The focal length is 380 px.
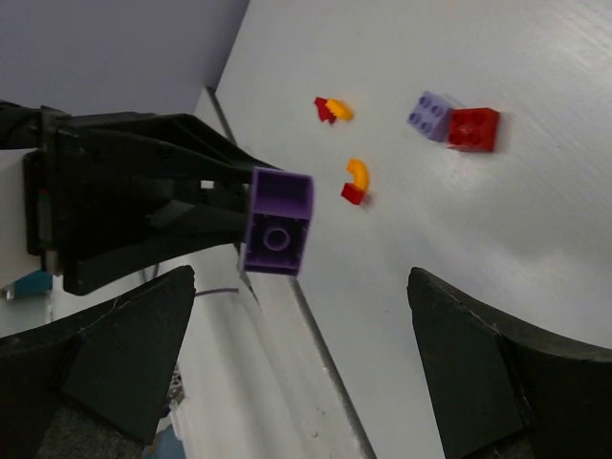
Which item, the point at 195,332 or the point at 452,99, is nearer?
the point at 452,99

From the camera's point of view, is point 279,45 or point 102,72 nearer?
point 279,45

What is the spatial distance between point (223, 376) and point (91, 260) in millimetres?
586

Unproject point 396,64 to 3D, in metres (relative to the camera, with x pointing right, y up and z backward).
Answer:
(0.083, 0.164, -0.377)

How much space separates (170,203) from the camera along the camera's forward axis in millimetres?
247

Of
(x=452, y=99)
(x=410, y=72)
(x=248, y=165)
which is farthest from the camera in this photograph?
(x=410, y=72)

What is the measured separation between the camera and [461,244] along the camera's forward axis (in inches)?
12.55

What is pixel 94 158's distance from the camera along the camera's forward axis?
0.524ft

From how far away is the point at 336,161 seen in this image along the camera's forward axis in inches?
17.65

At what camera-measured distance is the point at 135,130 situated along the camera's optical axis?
190mm

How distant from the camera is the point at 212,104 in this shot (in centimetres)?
72.0

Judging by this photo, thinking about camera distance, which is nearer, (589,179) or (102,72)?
(589,179)

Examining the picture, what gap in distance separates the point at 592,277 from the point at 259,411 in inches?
20.17

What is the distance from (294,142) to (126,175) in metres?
0.36

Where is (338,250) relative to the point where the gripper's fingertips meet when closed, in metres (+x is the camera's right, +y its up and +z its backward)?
(0.035, -0.008, -0.292)

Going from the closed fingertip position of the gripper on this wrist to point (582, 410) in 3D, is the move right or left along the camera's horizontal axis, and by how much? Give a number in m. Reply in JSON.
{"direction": "right", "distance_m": 0.046}

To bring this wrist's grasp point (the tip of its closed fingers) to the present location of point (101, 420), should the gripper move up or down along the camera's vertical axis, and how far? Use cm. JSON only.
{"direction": "down", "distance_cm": 2.6}

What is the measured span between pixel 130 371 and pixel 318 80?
443mm

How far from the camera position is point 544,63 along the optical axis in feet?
0.88

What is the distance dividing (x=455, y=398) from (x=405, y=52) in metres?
0.35

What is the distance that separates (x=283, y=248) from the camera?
199 millimetres

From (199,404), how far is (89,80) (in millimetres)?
666

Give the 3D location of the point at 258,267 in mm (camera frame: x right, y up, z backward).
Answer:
(-30, -22, -207)

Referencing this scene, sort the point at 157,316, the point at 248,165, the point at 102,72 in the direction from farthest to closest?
the point at 102,72
the point at 248,165
the point at 157,316

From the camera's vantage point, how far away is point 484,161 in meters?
0.30

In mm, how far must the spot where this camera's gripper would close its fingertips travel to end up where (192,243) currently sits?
95

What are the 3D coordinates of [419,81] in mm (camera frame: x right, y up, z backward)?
(100, 139, -355)
